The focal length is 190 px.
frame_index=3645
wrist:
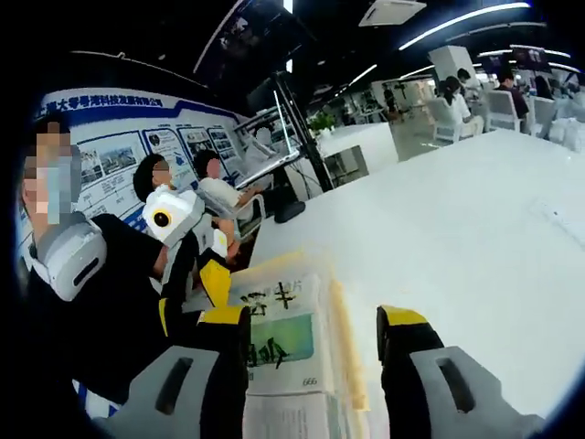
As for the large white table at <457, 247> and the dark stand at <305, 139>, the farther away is the dark stand.
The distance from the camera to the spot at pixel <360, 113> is 445.6 cm.
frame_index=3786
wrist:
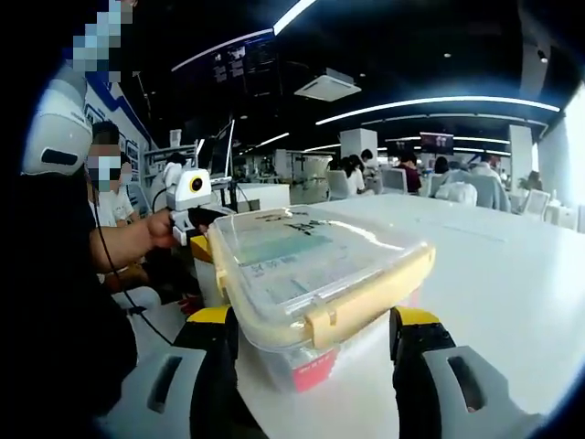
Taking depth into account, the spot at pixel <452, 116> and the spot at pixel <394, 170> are 352.2 cm apart.
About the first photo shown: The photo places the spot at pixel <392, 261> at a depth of 27.0 cm.
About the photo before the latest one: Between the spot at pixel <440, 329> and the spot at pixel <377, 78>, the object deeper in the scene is the spot at pixel <377, 78>.
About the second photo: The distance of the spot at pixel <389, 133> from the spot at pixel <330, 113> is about 177.5 cm.
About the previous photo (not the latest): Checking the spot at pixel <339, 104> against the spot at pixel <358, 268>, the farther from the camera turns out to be the spot at pixel <339, 104>.
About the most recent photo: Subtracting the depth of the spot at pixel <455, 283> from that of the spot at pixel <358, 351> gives -7.2 cm.
